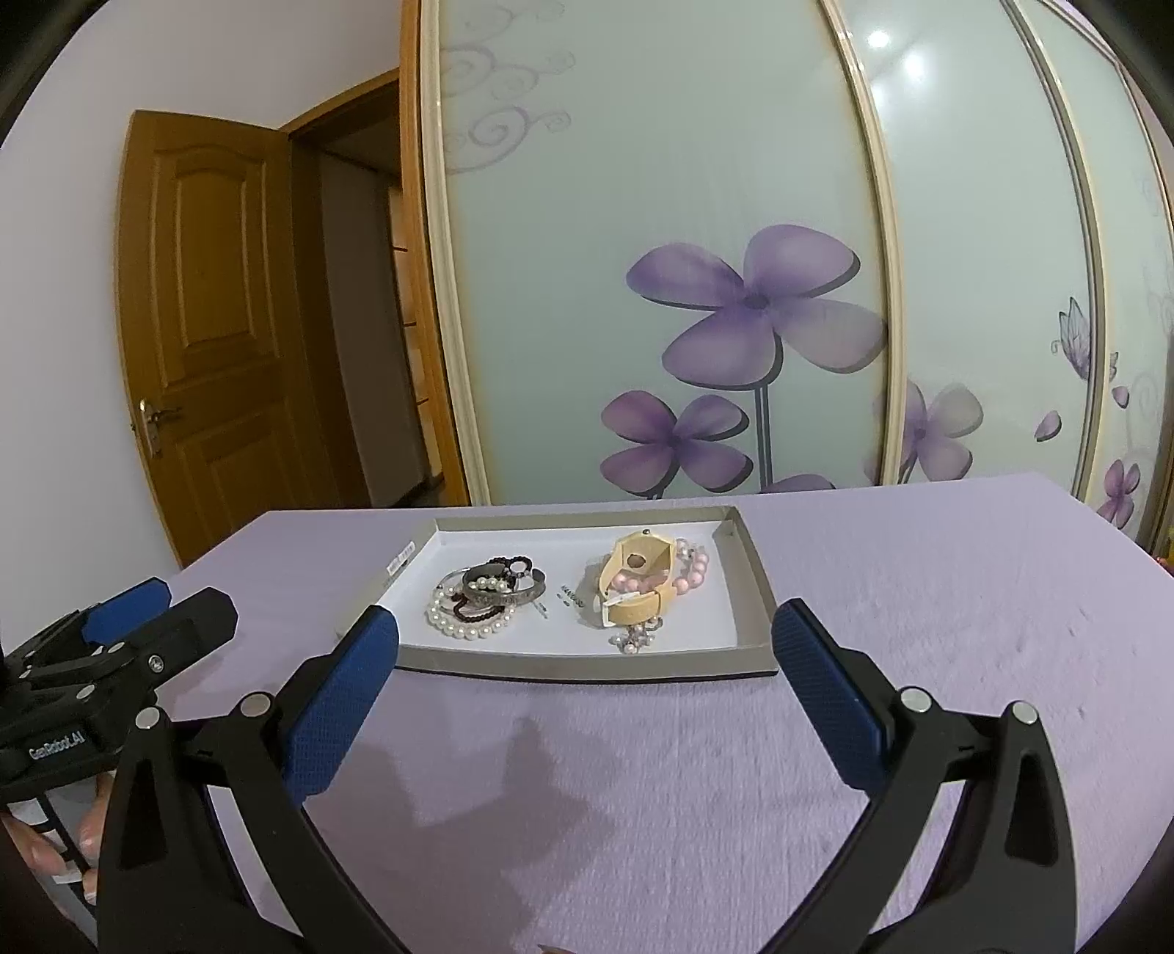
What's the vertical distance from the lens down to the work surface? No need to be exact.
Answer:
21 centimetres
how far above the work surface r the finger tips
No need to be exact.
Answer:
13 centimetres
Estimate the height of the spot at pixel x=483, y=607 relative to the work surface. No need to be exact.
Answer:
0 centimetres
